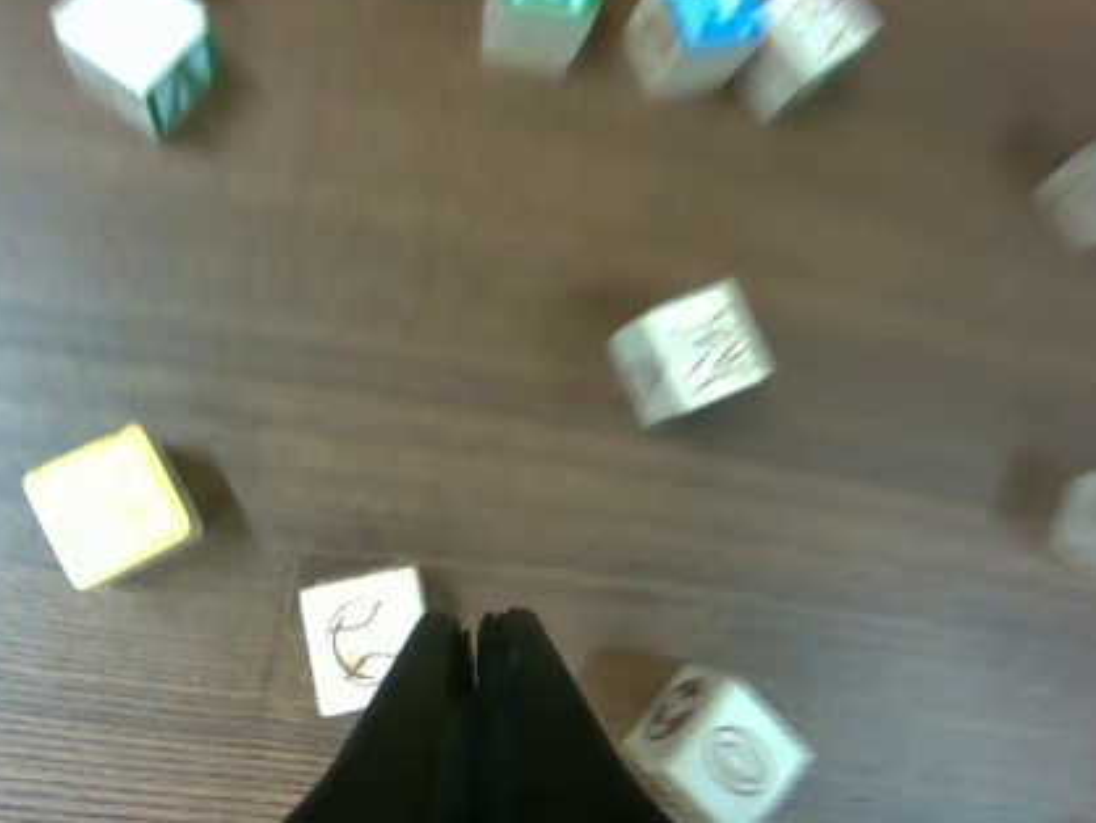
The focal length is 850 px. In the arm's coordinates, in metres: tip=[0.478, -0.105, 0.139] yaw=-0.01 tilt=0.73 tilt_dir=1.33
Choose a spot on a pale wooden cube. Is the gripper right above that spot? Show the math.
Pale wooden cube: at (363, 612)
Spot straight below the gripper: (381, 609)
Offset right in the image ~ -0.004 m
Offset up in the image ~ -0.001 m
Image right, in the arm's axes = (cos(yaw), sin(yaw)) = (cos(-0.01), sin(-0.01)) = (1.000, -0.010)
Image up, in the arm's axes = (-sin(yaw), cos(yaw)) = (0.010, 1.000)
Move = offset right * image right + offset up * image up = -0.004 * (1.000, -0.010) + (-0.001) * (0.010, 1.000) = (-0.004, -0.001) m
Target = tip + move = (0.478, -0.105) + (-0.004, -0.001) = (0.474, -0.106) m
Distance to move = sqrt((-0.004)**2 + (-0.001)**2) = 0.004 m
Lined up (within 0.02 m)? 0.004 < 0.02, so yes
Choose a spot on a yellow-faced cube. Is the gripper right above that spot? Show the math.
Yellow-faced cube: at (111, 507)
Spot straight below the gripper: (381, 609)
Offset right in the image ~ -0.065 m
Offset up in the image ~ 0.023 m
Image right, in the arm's axes = (cos(yaw), sin(yaw)) = (cos(-0.01), sin(-0.01)) = (1.000, -0.010)
Image up, in the arm's axes = (-sin(yaw), cos(yaw)) = (0.010, 1.000)
Move = offset right * image right + offset up * image up = -0.065 * (1.000, -0.010) + 0.023 * (0.010, 1.000) = (-0.065, 0.024) m
Target = tip + move = (0.478, -0.105) + (-0.065, 0.024) = (0.413, -0.081) m
Distance to move = sqrt((-0.065)**2 + 0.024**2) = 0.069 m
Lined up (within 0.02 m)? 0.069 >= 0.02, so no
